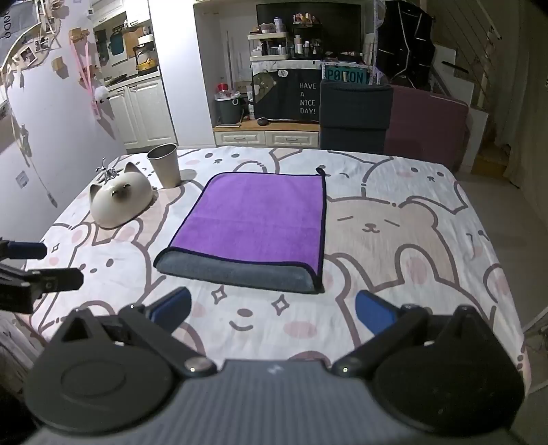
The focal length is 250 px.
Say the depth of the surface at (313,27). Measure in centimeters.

159.3 centimeters

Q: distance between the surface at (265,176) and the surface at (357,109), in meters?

0.833 meters

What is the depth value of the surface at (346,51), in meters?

1.847 meters

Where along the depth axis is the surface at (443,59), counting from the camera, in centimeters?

133.9 centimeters

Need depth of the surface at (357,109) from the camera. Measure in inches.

45.2 inches

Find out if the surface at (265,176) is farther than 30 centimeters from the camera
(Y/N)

Y

